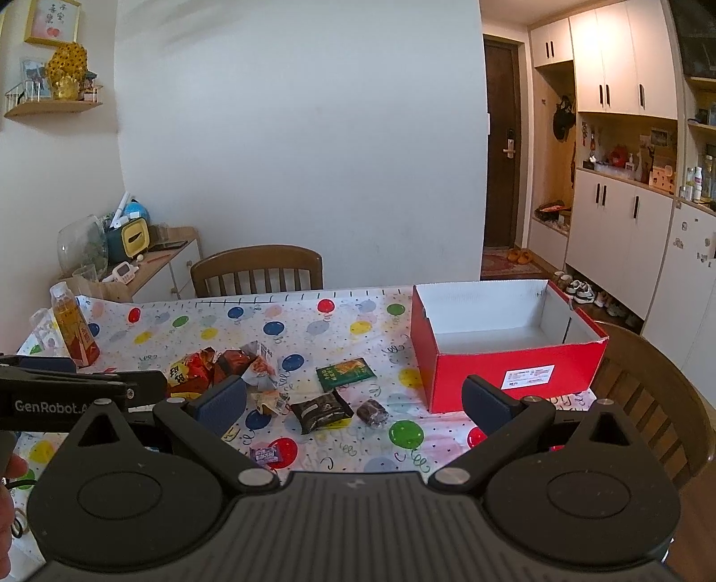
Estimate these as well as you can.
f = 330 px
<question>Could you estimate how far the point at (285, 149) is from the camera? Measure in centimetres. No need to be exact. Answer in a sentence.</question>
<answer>Measured from the camera, the point at (285, 149) is 122 cm away.</answer>
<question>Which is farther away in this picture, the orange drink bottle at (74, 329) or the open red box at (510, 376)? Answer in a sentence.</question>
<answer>Of the pair the orange drink bottle at (74, 329) and the open red box at (510, 376), the one farther out is the orange drink bottle.</answer>
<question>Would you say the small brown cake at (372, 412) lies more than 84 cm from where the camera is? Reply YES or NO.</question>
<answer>NO</answer>
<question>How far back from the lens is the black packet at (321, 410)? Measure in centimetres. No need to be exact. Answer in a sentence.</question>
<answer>In camera coordinates, the black packet at (321, 410) has a depth of 43 cm.</answer>
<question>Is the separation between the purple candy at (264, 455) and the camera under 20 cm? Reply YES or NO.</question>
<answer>NO</answer>
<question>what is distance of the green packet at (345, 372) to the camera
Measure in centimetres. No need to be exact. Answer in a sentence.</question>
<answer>Seen from the camera, the green packet at (345, 372) lies at a depth of 52 cm.</answer>
